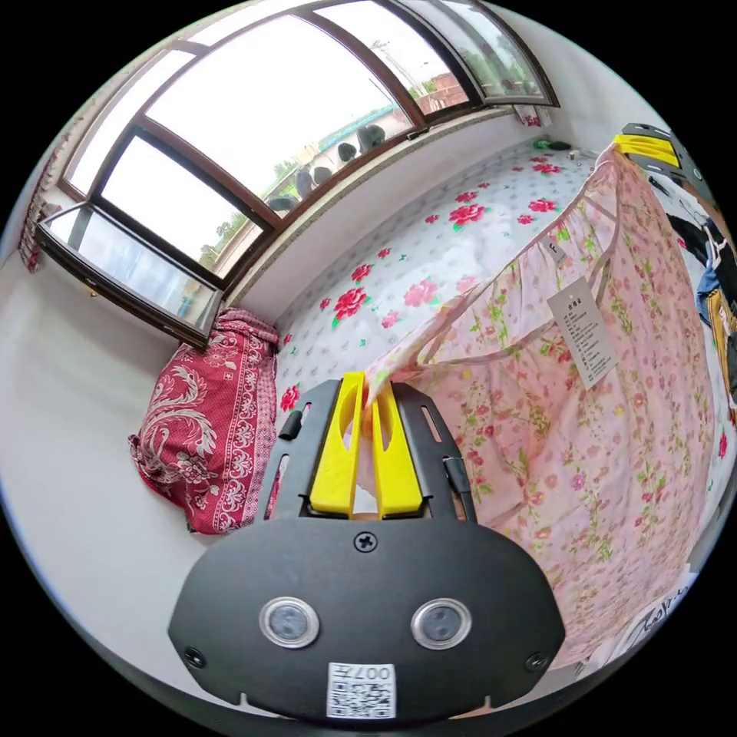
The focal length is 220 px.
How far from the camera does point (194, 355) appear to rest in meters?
0.926

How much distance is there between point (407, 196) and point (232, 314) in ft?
4.369

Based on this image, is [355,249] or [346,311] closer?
[346,311]

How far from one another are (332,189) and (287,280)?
2.182ft

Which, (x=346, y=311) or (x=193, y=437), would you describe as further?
(x=346, y=311)

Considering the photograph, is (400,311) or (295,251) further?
(295,251)

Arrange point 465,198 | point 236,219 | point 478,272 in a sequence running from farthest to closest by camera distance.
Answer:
point 236,219, point 465,198, point 478,272

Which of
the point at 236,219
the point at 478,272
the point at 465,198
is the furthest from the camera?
the point at 236,219

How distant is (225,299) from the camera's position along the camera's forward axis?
1.345 meters

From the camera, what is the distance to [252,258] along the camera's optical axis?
1248mm

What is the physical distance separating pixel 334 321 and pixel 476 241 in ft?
2.577

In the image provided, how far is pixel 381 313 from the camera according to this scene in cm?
91.6

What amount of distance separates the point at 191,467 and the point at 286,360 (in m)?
0.772

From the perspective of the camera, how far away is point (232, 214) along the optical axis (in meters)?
1.043

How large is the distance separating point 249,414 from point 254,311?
0.753m

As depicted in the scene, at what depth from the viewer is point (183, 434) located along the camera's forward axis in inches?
27.71

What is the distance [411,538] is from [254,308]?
1582mm

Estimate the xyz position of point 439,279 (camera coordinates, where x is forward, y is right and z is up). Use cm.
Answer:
(80.5, 27.8, 38.0)

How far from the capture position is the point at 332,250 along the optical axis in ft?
4.026

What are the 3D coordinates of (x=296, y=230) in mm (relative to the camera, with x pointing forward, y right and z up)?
(1036, -425, 815)

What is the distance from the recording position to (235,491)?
72.1 centimetres

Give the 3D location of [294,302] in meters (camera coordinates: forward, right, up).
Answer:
(1.424, -0.542, 0.499)

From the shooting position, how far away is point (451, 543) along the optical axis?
0.046 meters
